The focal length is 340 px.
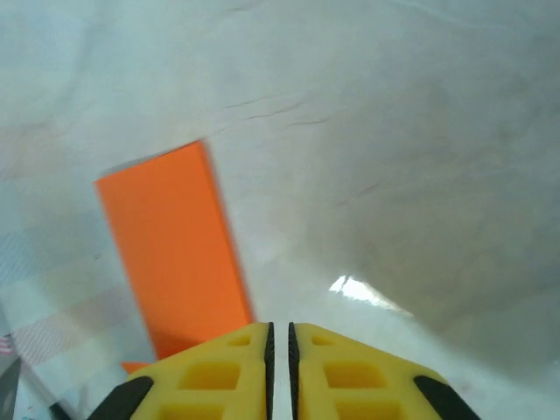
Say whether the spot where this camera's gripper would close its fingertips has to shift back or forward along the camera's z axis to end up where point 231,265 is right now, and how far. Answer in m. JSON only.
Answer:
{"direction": "forward", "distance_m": 0.046}

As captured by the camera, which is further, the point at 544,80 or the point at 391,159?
the point at 391,159

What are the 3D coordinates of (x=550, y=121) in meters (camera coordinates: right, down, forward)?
(0.052, -0.017, 0.065)

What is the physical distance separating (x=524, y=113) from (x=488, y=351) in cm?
5.7

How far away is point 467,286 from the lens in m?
0.083

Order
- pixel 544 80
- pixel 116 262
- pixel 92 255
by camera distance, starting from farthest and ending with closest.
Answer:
pixel 92 255
pixel 116 262
pixel 544 80

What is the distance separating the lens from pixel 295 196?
108 mm

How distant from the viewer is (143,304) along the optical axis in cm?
20.2

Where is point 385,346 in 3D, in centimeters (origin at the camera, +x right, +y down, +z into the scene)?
(3.3, 4.1, 10.3)

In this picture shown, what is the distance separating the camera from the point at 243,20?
0.102m

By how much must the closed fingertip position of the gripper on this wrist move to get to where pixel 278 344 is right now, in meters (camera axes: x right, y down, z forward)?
(0.000, 0.017, 0.041)

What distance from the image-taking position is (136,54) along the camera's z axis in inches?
5.48

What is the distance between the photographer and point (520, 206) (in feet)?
0.234

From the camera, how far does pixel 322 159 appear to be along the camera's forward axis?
0.098m

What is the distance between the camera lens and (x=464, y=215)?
79 mm

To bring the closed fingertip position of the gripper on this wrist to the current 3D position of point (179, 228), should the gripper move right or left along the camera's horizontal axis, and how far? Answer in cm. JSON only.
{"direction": "left", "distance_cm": 4.5}

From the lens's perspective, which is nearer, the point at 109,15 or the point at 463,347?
the point at 463,347

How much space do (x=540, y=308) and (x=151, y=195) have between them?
14.8 cm

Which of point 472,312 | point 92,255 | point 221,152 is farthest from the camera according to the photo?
point 92,255

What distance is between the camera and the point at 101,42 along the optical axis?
15.3 centimetres

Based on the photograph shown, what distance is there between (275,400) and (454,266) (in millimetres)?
101

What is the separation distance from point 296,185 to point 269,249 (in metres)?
0.028

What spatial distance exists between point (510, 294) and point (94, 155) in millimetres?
194

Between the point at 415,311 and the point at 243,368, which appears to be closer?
the point at 243,368

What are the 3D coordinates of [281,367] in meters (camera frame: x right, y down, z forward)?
(0.002, 0.062, 0.137)

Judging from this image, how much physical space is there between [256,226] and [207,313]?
6.1 centimetres

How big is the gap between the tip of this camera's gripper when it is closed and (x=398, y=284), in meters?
0.036
